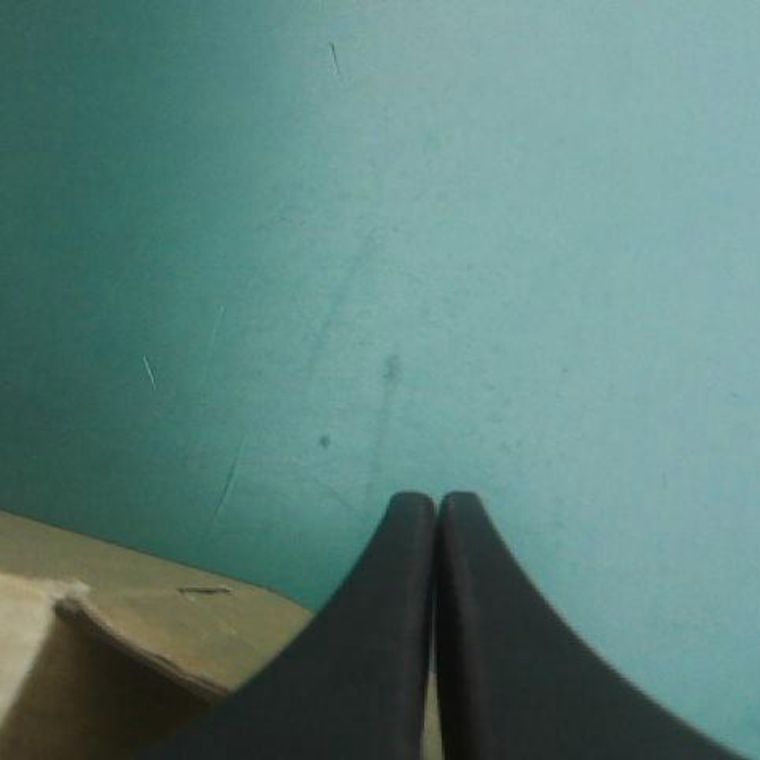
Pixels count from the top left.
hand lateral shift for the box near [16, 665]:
Left by 64 mm.
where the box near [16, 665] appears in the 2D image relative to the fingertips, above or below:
Below.
